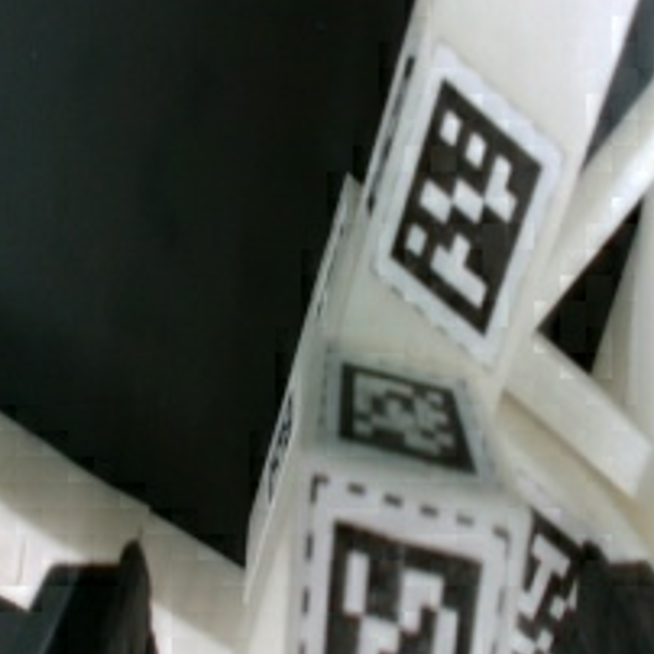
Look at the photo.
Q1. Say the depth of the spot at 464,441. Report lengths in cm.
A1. 7.9

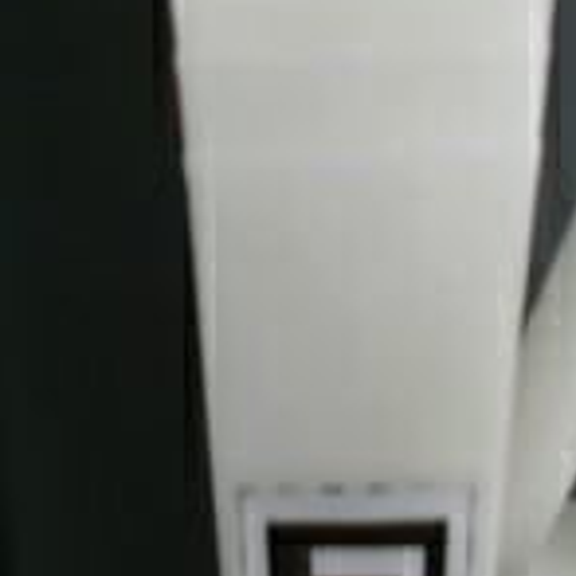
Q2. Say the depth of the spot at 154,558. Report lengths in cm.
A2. 19.7

